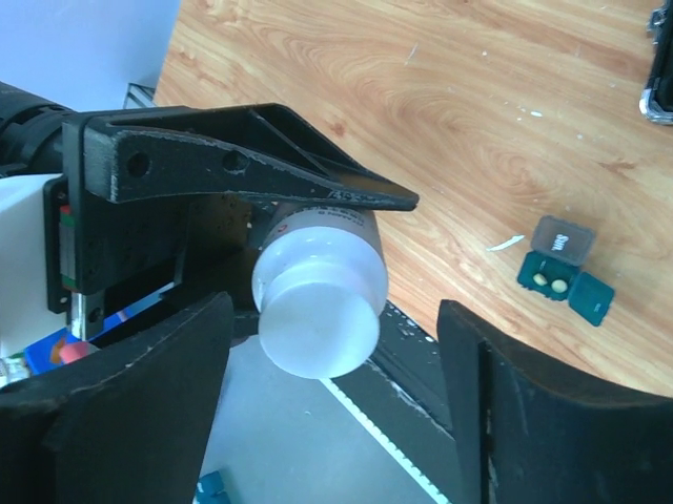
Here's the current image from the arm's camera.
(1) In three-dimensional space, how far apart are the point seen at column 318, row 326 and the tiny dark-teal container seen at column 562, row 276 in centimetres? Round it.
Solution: About 27 centimeters.
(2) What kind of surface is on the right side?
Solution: A wood-grain surface
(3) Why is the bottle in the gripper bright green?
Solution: The bottle in the gripper is white, not bright green.
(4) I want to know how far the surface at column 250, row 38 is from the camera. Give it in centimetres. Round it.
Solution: About 54 centimeters.
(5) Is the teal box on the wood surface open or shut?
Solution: Open
